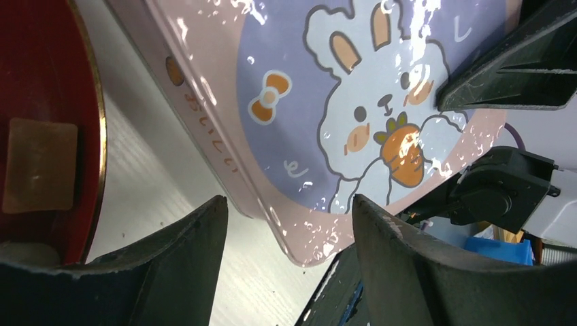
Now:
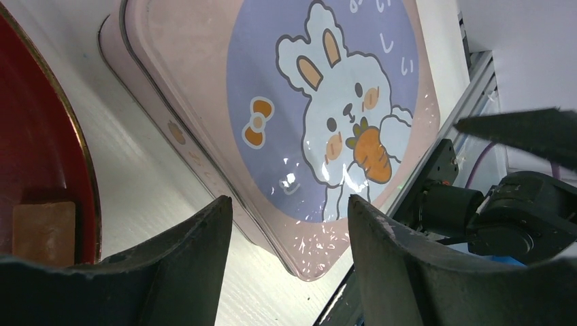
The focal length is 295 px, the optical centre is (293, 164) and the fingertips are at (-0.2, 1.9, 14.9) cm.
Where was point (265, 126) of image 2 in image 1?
[277, 103]
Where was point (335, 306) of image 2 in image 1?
[329, 283]
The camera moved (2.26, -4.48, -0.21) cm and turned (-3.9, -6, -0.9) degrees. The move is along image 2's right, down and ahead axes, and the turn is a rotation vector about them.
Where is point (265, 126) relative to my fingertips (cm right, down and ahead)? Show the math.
Same point in image 1: (277, 103)
Lens distortion: small
Corrected for the turn = (277, 103) rotated by (3.9, 6, 0.9) degrees = (309, 82)
Parallax in x = 309 - 265 = 44 px
Pixels from centre = 309 - 293 = 16 px
Depth = (focal length × move right - pixels from centre × move ahead) / parallax = (295 × 2.26 - 16 × (-0.21)) / 44 = (666.7 - (-3.36)) / 44 = 670.06 / 44 = 15.2 cm
Right of the camera = (x - centre x) × depth / focal length = (265 - 293) × 15.2 / 295 = -1.4 cm
Down from the camera = (y - centre y) × depth / focal length = (126 - 164) × 15.2 / 295 = -2.0 cm
From the fingertips = (right, down, depth) - fingertips = (-1.4, -2.0, 15.2) - (-0.2, 1.9, 14.9) = (-1.2, -3.9, 0.3) cm
Between the fingers? no
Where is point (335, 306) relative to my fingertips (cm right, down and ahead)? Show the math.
Same point in image 1: (329, 283)
Lens distortion: small
Corrected for the turn = (329, 283) rotated by (3.9, 6, 0.9) degrees = (358, 263)
Parallax in y = 263 - 306 = -43 px
Pixels from centre = 263 - 164 = 99 px
Depth = (focal length × move down - pixels from centre × move ahead) / parallax = (295 × (-4.48) - 99 × (-0.21)) / (-43) = (-1321.6 - (-20.79)) / (-43) = -1300.81 / (-43) = 30.3 cm
Right of the camera ≈ 4.4 cm
Down from the camera ≈ 14.7 cm
From the fingertips = (right, down, depth) - fingertips = (4.4, 14.7, 30.3) - (-0.2, 1.9, 14.9) = (4.6, 12.8, 15.4) cm
Between the fingers? no
